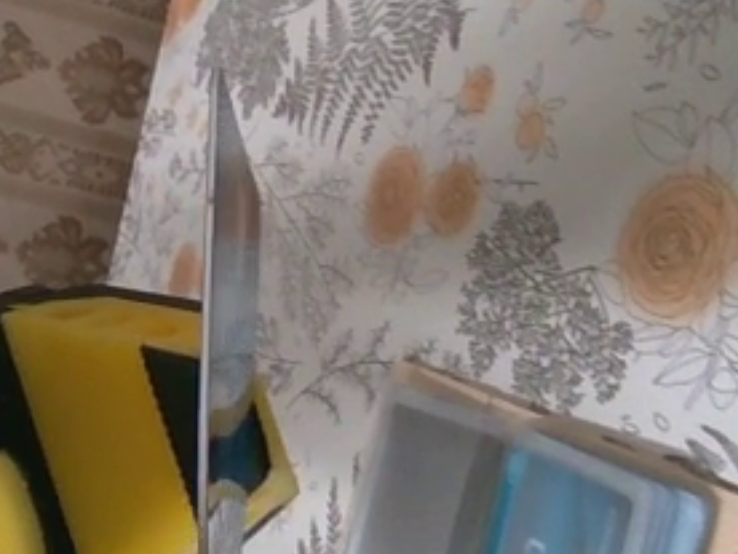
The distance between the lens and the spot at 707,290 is 283 millimetres.
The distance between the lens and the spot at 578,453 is 295 millimetres.
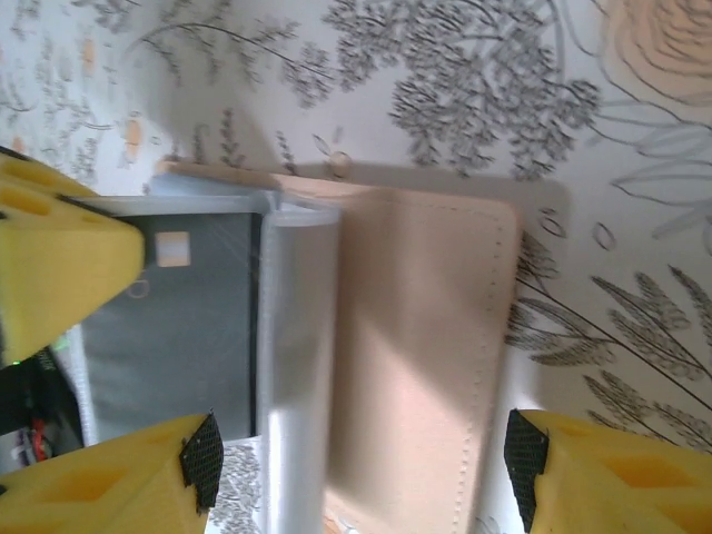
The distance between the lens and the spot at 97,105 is 218 millimetres.
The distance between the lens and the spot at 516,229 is 99 millimetres.
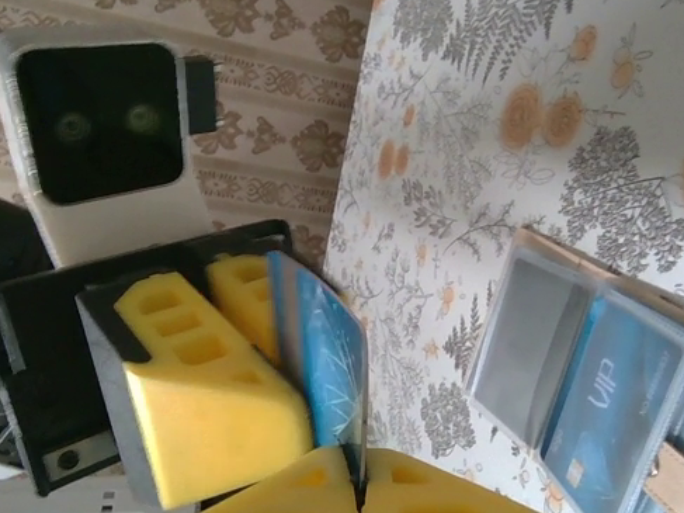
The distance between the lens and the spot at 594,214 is 262 millimetres.
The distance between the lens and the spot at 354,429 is 89 millimetres.
